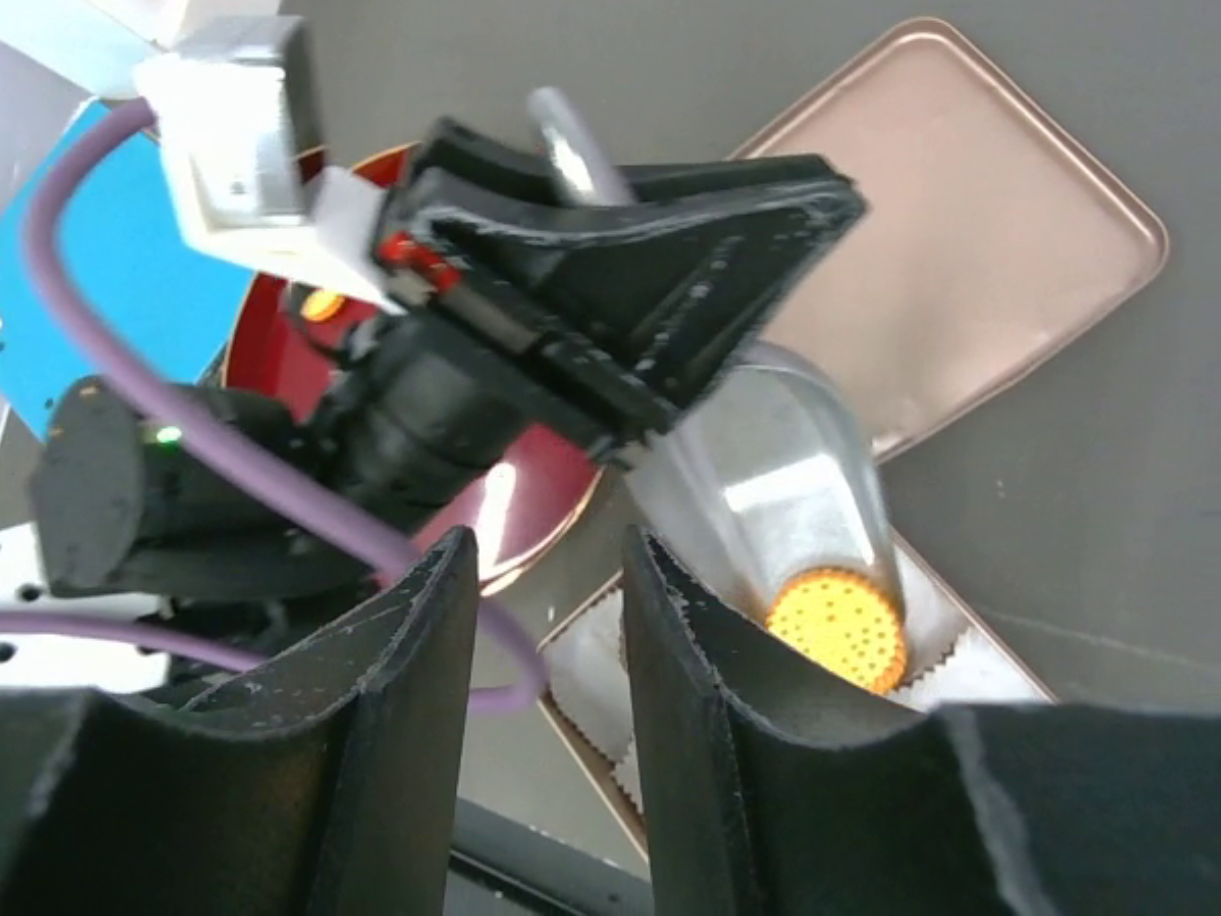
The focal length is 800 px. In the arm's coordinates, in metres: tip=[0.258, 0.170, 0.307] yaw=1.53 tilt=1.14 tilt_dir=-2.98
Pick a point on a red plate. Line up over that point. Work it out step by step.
Red plate: pixel (535, 492)
Where the gripper would land: (779, 590)
Error right in the picture ~ -0.136 m
Error up in the picture ~ 0.058 m
Picture right, in the arm's axes = (cos(yaw), sin(yaw)) = (cos(1.53), sin(1.53)) = (0.041, 0.999)
Picture up, in the arm's axes = (-sin(yaw), cos(yaw)) = (-0.999, 0.041)
Move = error right * picture right + error up * picture up = -0.136 * (0.041, 0.999) + 0.058 * (-0.999, 0.041) = (-0.064, -0.133) m
Goal = tip + move = (0.258, 0.170) + (-0.064, -0.133) = (0.194, 0.037) m
Length of the move = sqrt((-0.064)**2 + (-0.133)**2) = 0.148 m
Lined up to begin with (within 0.02 m)? 0.148 >= 0.02, so no
